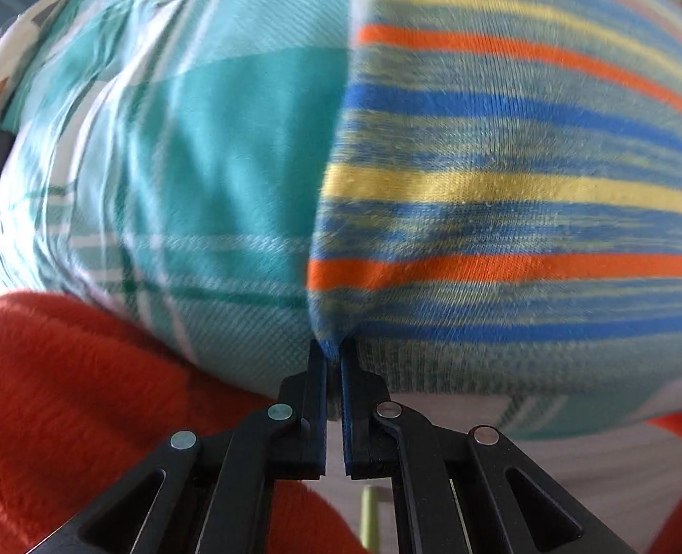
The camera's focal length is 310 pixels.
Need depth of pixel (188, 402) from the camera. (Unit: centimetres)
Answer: 10.2 centimetres
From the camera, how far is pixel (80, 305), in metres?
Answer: 0.104 metres
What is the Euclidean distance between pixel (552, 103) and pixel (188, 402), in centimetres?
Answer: 15.8 centimetres
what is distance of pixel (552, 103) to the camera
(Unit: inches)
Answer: 2.5 inches
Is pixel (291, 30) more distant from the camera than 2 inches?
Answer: Yes
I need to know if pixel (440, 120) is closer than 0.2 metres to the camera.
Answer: Yes
